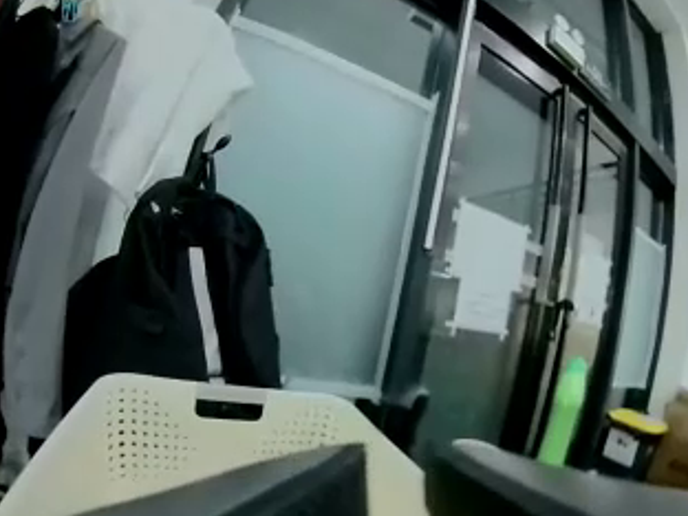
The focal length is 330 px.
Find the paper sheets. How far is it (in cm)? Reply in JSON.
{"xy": [497, 267], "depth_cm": 152.4}
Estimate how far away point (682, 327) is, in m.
2.302
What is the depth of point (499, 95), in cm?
151.6
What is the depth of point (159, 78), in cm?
47.8
